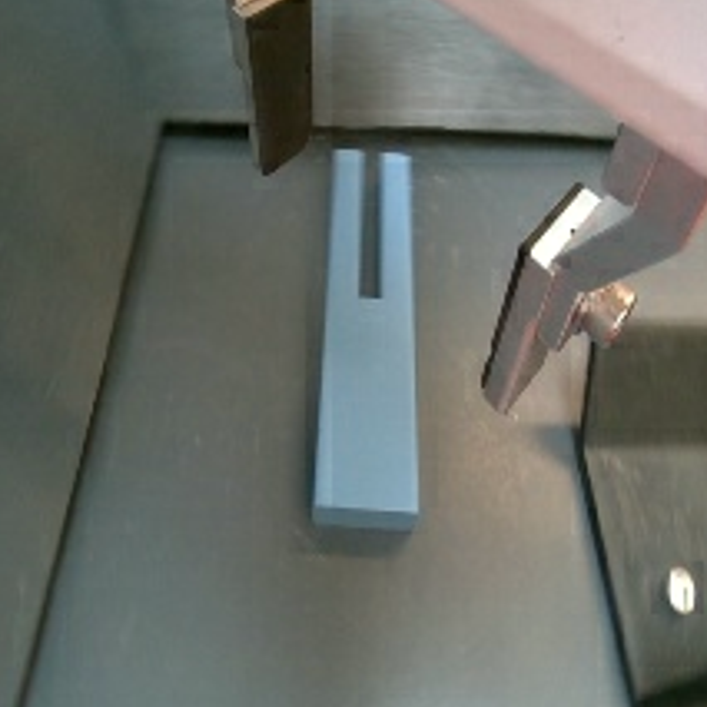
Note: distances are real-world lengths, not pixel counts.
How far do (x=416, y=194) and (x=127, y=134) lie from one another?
0.503ft

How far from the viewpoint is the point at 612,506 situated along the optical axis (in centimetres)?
20.7

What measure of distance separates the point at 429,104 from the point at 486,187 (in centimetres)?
4.7

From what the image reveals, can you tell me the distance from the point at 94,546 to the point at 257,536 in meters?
0.062

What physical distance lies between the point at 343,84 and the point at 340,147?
0.084ft

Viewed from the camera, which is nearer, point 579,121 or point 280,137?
point 280,137

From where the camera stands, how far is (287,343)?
0.240m

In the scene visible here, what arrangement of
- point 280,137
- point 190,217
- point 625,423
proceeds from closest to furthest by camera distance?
point 280,137
point 625,423
point 190,217

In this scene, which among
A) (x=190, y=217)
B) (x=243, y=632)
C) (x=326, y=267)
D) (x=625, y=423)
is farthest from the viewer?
(x=190, y=217)

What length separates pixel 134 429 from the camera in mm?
218

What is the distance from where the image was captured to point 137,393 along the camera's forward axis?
8.87 inches

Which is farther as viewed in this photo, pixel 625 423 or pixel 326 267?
pixel 326 267

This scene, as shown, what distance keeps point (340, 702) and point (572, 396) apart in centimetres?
14.1

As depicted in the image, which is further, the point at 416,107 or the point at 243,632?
the point at 416,107

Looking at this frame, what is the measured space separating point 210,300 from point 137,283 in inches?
1.45

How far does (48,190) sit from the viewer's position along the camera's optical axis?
22.0 centimetres

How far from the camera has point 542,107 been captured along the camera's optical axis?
295mm

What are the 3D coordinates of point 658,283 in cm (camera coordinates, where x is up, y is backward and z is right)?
(2.7, -26.7, 15.7)

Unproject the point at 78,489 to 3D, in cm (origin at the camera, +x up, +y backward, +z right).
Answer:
(-4.1, -20.6, -11.0)

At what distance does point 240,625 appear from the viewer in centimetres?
18.7

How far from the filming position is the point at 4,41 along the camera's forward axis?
219mm

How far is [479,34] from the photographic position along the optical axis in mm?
287

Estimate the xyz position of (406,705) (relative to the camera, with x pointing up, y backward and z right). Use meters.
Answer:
(-0.091, -0.179, 0.018)
